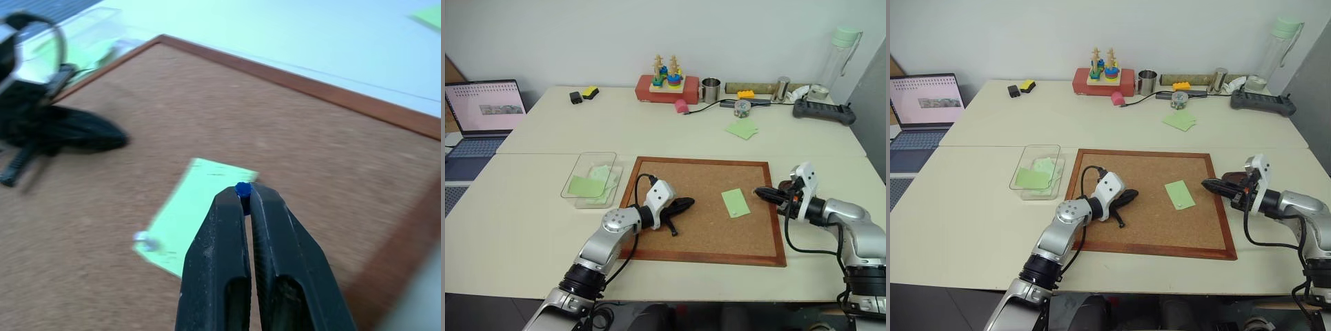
**Question:** Compared to point column 214, row 217, how much farther from the lens is the blue pushpin at column 243, row 188?
**Answer:** ~2.1 cm

**Question:** Need depth of point column 370, row 137 from the camera.
**Answer:** ~18.1 cm

**Question:** between point column 157, row 86 and point column 389, row 194 which is further from camera
**Answer:** point column 157, row 86

